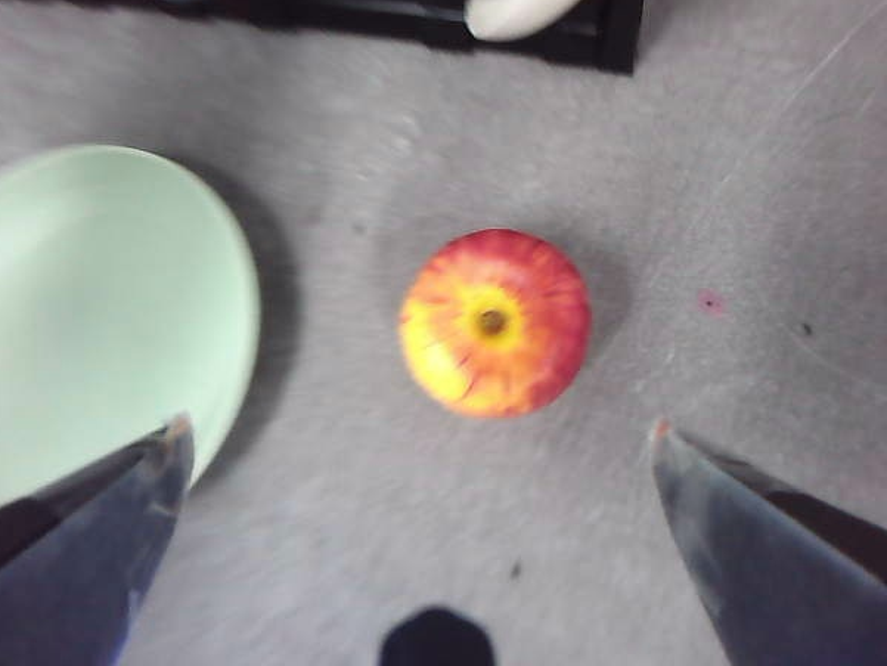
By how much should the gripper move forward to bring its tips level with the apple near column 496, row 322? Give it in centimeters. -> 9.8
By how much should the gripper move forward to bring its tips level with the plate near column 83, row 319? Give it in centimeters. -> 19.4
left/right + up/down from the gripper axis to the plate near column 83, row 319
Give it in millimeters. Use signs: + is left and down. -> 170, 53
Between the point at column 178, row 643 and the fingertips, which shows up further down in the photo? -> the point at column 178, row 643
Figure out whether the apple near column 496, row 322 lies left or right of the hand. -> right
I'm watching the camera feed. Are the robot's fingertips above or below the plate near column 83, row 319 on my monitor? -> below
